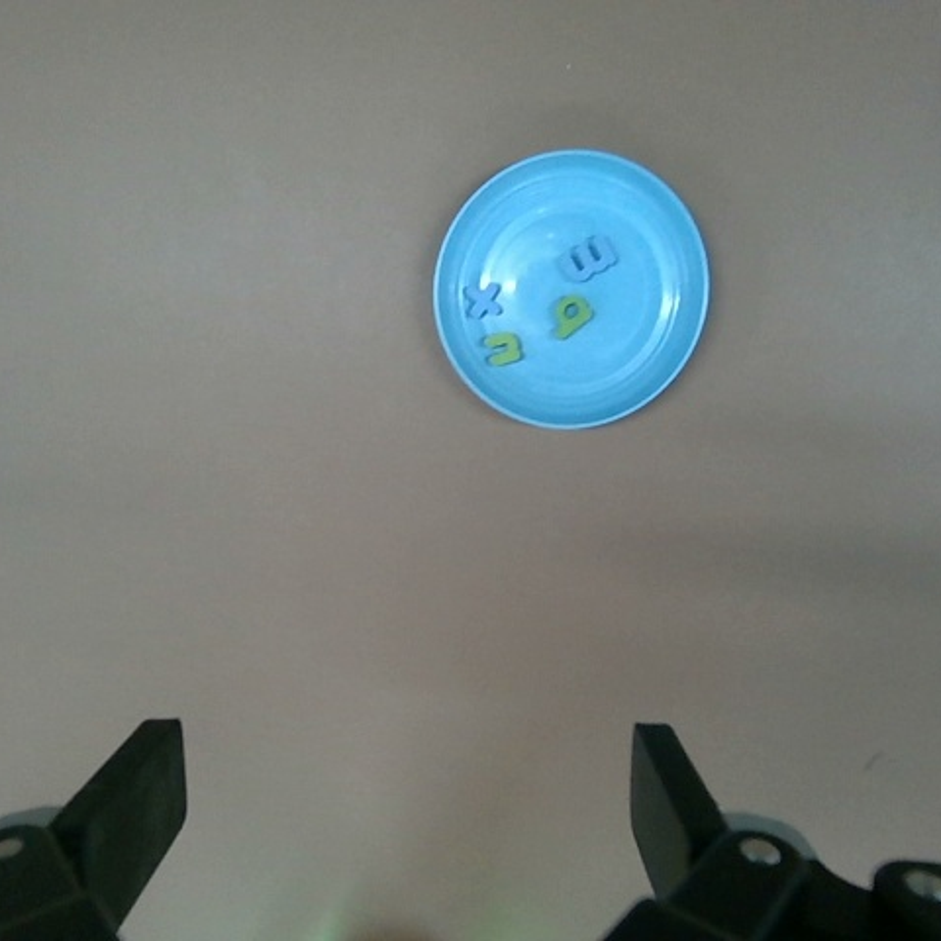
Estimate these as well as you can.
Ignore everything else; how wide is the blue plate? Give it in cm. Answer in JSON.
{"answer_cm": 20.0}
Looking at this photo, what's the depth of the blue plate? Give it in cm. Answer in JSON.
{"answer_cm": 56.7}
